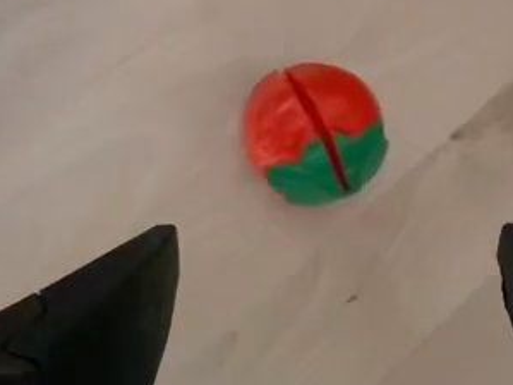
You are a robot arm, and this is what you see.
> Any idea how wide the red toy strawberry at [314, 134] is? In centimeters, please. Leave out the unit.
4.1
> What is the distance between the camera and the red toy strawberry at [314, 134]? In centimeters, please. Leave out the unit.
15.7
